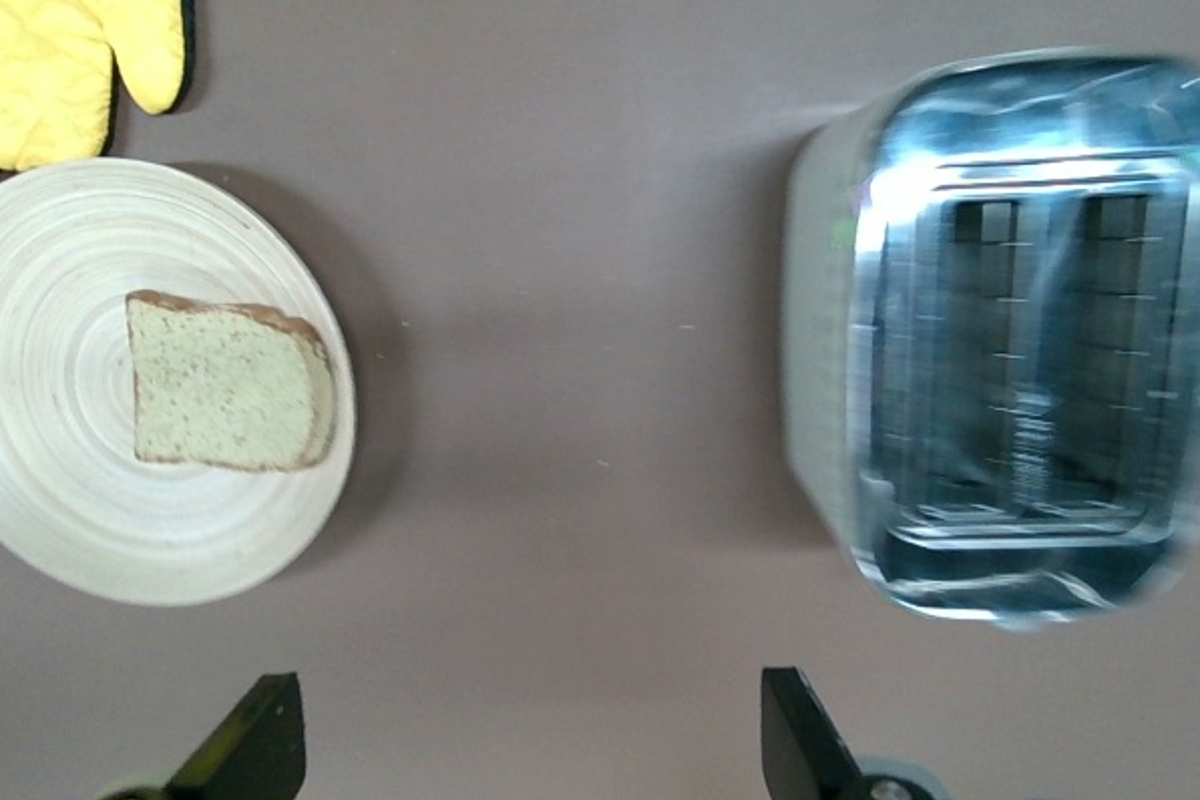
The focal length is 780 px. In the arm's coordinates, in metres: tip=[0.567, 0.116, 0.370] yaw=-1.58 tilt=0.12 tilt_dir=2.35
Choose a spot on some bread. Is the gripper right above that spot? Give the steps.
Bread: pixel (228, 382)
Spot straight below the gripper: (610, 377)
Error right in the picture: about -0.247 m
Error up in the picture: about 0.003 m
Picture right, in the arm's axes = (cos(yaw), sin(yaw)) = (cos(-1.58), sin(-1.58)) = (-0.009, -1.000)
Picture up, in the arm's axes = (-sin(yaw), cos(yaw)) = (1.000, -0.009)
Move = error right * picture right + error up * picture up = -0.247 * (-0.009, -1.000) + 0.003 * (1.000, -0.009) = (0.005, 0.247) m
New position = tip + move = (0.567, 0.116) + (0.005, 0.247) = (0.572, 0.363) m
Distance to move = sqrt(0.005^2 + 0.247^2) = 0.247 m
Lined up (within 0.02 m)? 0.247 >= 0.02, so no
